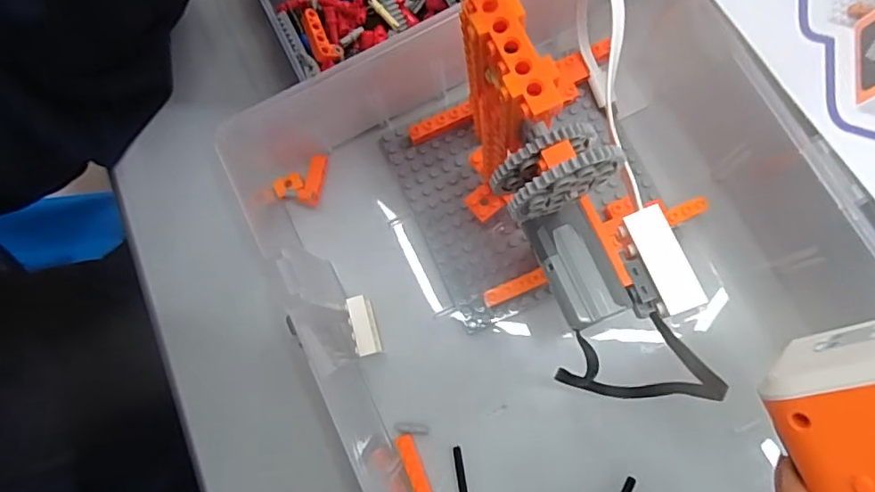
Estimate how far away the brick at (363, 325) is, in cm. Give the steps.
Endpoints: (357, 295), (370, 355)
Physical size: about 3.3 cm
Size in pixels = sqrt((370 - 357)^2 + (355 - 295)^2) = 61 px
Focal length: about 550 px
Distance from the camera = focal length * physical size / size in pixels = 550 * 3.3 / 61 = 29.8 cm
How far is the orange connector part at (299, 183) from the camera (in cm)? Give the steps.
Endpoints: (273, 181), (324, 181)
Physical size: about 2.9 cm
Size in pixels = 324 - 273 = 51 px
Distance from the camera = focal length * physical size / size in pixels = 550 * 2.9 / 51 = 31.3 cm
